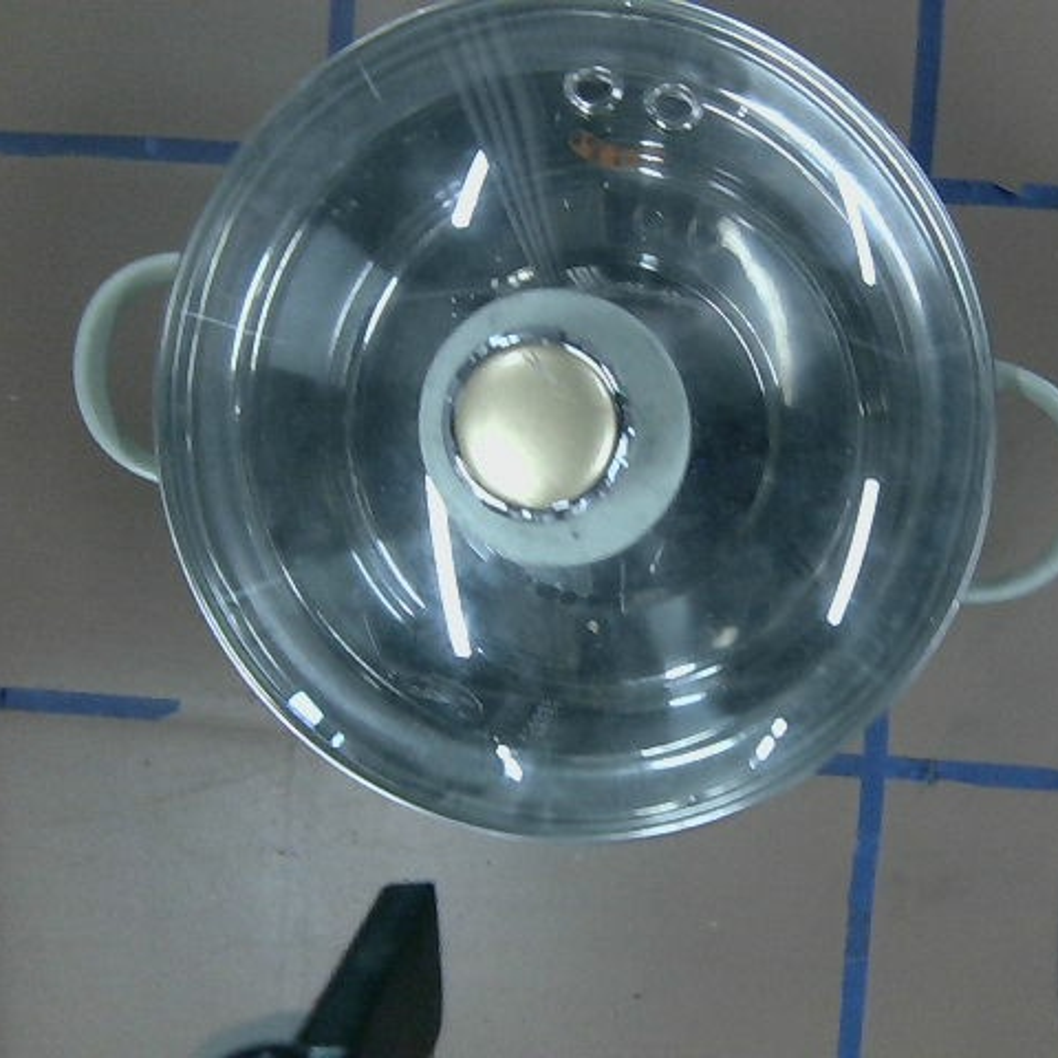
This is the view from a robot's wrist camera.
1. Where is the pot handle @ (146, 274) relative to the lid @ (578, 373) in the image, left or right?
Left.
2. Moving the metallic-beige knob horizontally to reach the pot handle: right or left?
Left.
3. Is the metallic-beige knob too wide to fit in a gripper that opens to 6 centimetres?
No.
